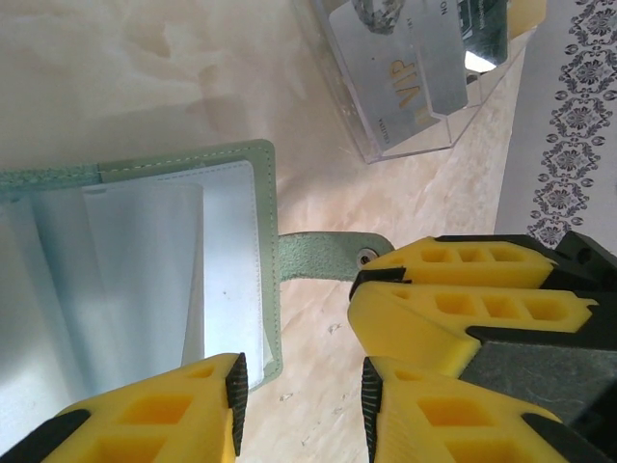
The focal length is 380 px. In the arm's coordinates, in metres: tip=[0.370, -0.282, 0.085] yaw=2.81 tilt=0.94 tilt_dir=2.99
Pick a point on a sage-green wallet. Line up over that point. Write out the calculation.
Sage-green wallet: at (146, 271)
Going straight down, the gripper lands at: (165, 305)
Error right in the picture ≈ -0.005 m
Error up in the picture ≈ 0.013 m
Picture right, in the arm's axes = (cos(yaw), sin(yaw)) = (cos(2.81), sin(2.81)) = (-0.946, 0.326)
Picture up, in the arm's axes = (-sin(yaw), cos(yaw)) = (-0.326, -0.946)
Move = error right × picture right + error up × picture up = -0.005 × (-0.946, 0.326) + 0.013 × (-0.326, -0.946) = (0.000, -0.014) m
New position = tip + move = (0.370, -0.282) + (0.000, -0.014) = (0.370, -0.296) m
Length of the move = √(0.000² + (-0.014)²) = 0.014 m
Lined up already (within 0.02 m)? 0.014 < 0.02, so yes
